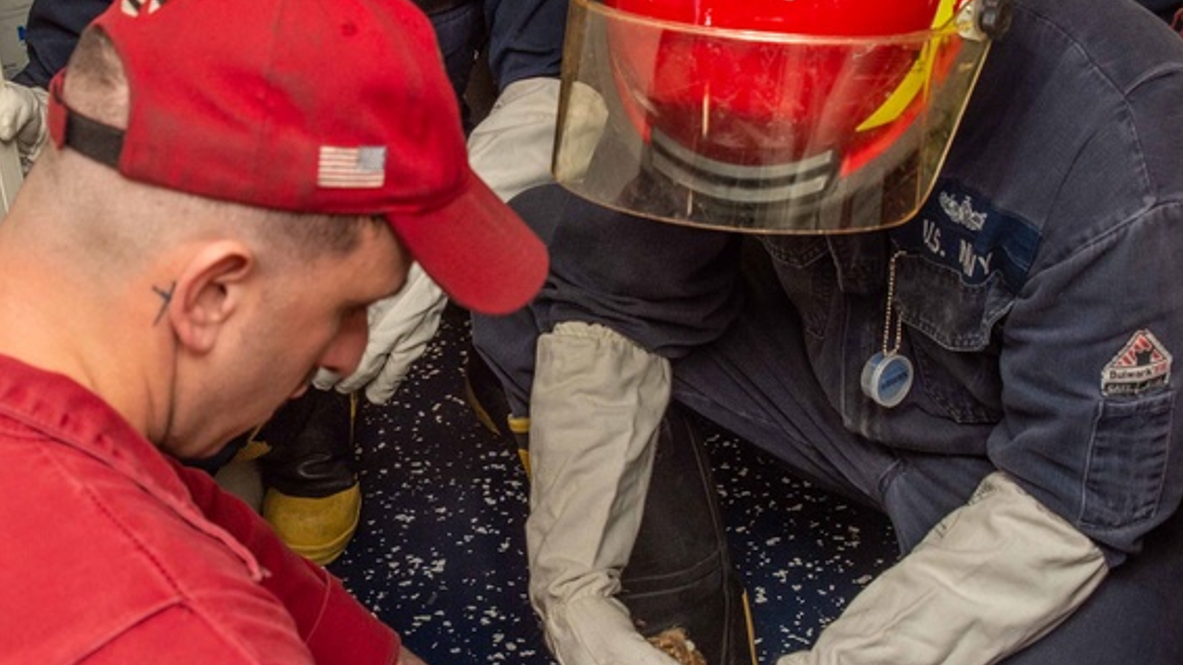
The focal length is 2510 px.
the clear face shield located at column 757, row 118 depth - 168.8 centimetres.
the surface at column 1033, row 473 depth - 181.3 centimetres.
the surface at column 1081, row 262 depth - 176.0 centimetres.
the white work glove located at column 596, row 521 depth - 199.2 centimetres.
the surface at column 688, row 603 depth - 217.4 centimetres.
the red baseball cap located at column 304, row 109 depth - 134.9 centimetres.
